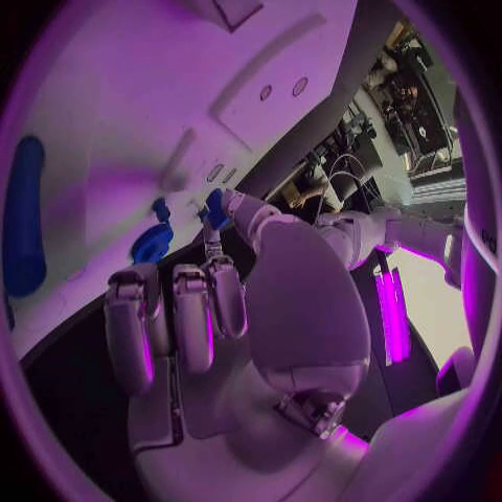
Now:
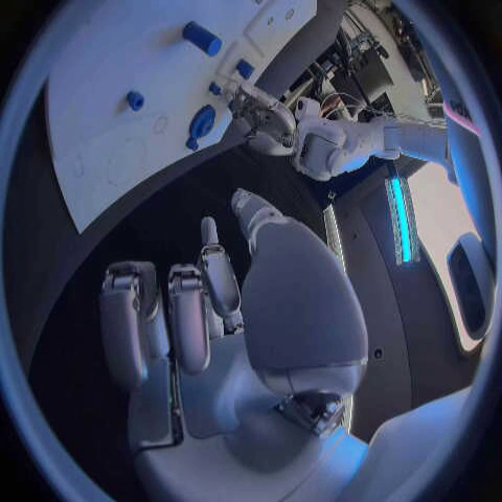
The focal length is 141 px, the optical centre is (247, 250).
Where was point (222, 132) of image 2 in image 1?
[193, 235]
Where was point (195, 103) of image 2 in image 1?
[129, 231]
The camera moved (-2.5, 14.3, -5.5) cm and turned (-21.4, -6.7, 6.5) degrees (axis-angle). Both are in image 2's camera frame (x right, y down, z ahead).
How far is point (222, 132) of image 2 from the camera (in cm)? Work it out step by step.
In image 1: (193, 235)
Lens distortion: too large to triangulate
Depth: about 34.8 cm
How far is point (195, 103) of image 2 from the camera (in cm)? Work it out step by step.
In image 1: (129, 231)
Lens distortion: too large to triangulate
Depth: about 17.0 cm
